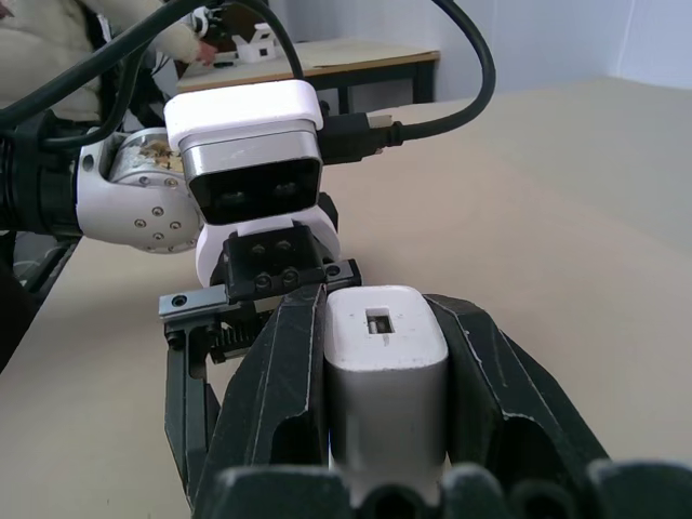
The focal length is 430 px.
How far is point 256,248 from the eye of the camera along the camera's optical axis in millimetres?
160

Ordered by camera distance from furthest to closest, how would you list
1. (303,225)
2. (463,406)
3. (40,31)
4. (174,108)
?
(40,31)
(303,225)
(174,108)
(463,406)

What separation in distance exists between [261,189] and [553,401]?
4.02 inches

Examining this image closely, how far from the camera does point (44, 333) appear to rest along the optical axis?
250 mm

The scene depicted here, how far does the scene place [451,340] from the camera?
0.249 feet

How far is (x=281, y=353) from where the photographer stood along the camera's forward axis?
0.068m

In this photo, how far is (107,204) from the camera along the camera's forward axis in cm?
20.4

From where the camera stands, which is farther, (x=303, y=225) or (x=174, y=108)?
(x=303, y=225)

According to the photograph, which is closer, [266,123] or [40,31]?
[266,123]

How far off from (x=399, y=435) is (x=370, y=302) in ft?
0.084

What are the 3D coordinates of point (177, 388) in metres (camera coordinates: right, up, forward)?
(-0.052, -0.042, 0.136)

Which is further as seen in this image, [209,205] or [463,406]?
[209,205]

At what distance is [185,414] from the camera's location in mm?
129

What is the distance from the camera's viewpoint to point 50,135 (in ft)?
0.636

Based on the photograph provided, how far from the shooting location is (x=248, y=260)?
0.156 meters

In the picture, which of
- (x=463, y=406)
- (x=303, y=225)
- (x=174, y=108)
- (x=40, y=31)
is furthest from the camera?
(x=40, y=31)

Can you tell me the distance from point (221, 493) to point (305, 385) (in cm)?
1.8

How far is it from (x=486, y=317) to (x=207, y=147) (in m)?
0.086

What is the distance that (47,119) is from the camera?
0.194m

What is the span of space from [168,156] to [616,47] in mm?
740

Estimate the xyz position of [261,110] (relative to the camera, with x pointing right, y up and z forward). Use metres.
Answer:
(-0.023, 0.042, 0.121)

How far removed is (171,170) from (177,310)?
9.2cm

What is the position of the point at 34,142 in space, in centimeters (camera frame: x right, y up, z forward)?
(-13.8, 5.2, 18.9)
